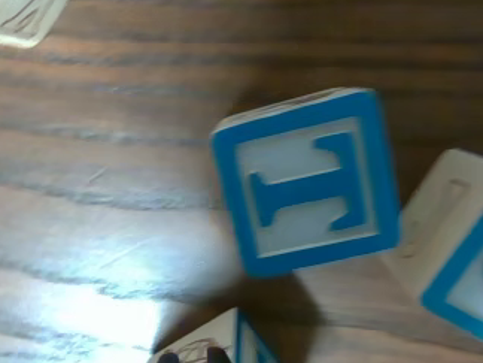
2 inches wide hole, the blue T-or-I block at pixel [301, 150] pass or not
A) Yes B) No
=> A)
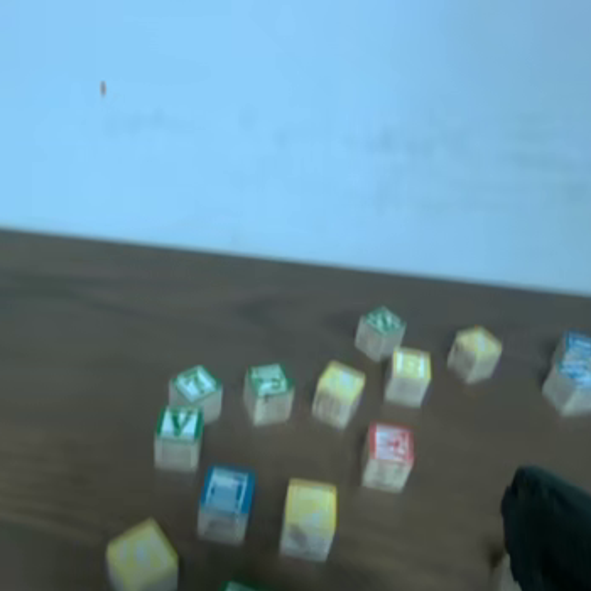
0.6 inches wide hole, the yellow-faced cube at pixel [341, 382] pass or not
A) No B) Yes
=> A)
